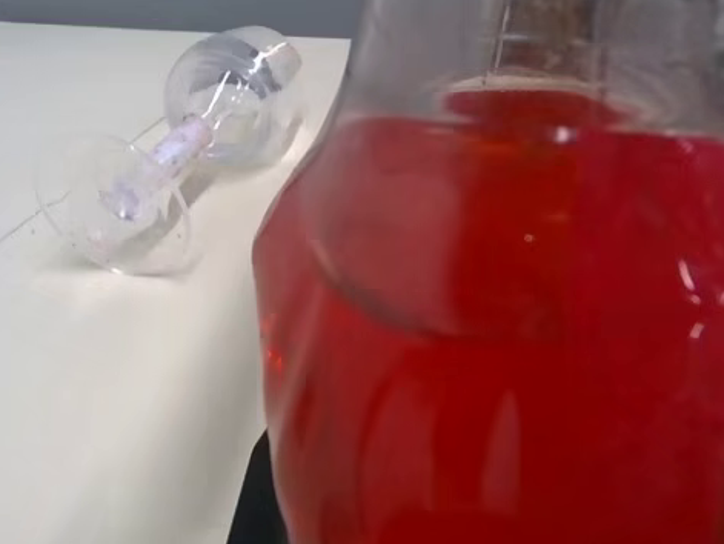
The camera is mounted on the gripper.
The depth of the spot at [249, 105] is 0.316 m.
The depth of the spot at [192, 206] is 0.316 m.
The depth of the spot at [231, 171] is 0.341 m.
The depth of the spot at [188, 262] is 0.280 m.
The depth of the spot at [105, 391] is 0.219 m.
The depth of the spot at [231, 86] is 0.311 m.
